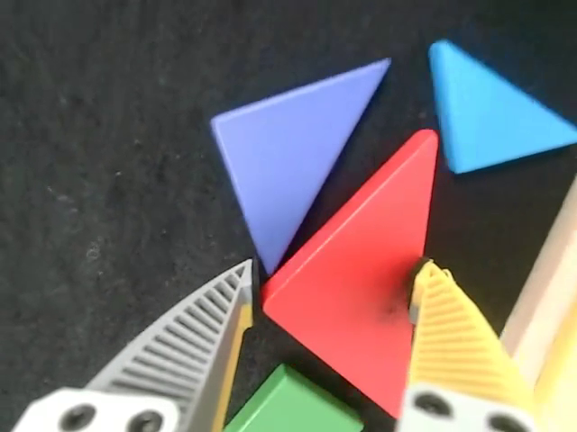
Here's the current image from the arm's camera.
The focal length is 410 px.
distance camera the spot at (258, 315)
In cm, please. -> approximately 13.2 cm
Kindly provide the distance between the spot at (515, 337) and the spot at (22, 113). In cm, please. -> approximately 16.0 cm
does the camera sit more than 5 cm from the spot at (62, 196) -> yes
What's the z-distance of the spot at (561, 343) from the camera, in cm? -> approximately 13.0 cm
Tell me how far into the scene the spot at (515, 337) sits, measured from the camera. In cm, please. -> approximately 12.8 cm
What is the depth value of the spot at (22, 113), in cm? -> approximately 11.3 cm
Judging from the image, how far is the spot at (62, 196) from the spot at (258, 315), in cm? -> approximately 6.9 cm
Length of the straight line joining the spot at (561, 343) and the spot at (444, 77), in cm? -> approximately 9.3 cm
